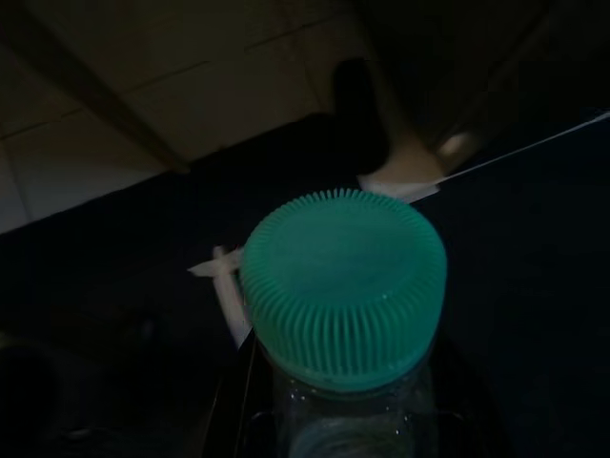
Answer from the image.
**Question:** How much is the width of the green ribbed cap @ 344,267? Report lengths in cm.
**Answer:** Roughly 3.6 cm.

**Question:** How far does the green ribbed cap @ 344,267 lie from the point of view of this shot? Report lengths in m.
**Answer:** Roughly 0.066 m.

